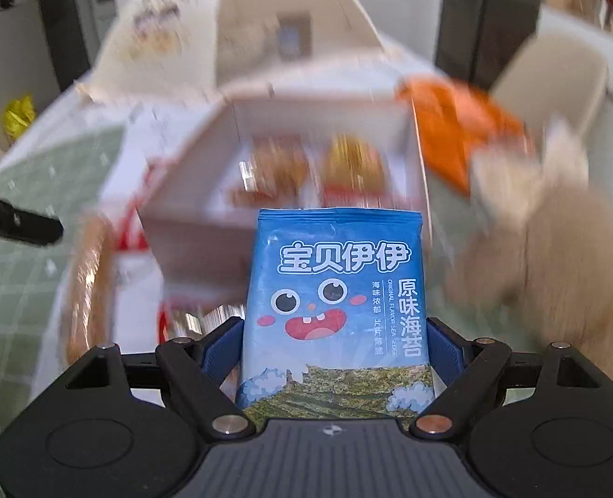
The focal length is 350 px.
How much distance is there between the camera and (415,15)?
1.58 m

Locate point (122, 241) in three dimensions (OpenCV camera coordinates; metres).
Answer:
(-0.169, -0.006, 0.284)

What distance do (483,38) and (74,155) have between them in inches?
66.22

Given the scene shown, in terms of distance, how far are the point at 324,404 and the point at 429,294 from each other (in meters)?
0.16

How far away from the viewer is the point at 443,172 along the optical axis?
13.07 inches

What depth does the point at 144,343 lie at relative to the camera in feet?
0.73

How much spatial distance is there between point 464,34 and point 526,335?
1.78m

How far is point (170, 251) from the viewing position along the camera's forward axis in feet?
0.77

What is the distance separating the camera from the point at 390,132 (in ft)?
1.11

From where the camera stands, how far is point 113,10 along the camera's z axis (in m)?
2.70

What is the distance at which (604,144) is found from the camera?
696mm

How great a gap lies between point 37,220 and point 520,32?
1.57m

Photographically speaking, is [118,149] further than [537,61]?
No

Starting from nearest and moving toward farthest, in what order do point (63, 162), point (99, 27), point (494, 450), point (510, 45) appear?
point (494, 450)
point (63, 162)
point (510, 45)
point (99, 27)

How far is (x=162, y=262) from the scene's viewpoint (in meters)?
0.25

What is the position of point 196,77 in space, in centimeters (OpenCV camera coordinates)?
(-18.3, -27.7, 49.4)

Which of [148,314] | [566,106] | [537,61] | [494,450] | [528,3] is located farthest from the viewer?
[528,3]

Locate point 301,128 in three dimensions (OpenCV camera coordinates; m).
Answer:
(-0.006, -0.128, 0.353)

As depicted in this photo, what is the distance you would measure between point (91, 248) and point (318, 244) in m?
0.22

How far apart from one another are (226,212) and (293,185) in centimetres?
6.6

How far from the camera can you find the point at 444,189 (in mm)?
324

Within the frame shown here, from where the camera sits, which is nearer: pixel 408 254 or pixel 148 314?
pixel 408 254

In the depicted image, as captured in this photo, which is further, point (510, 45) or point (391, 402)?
point (510, 45)
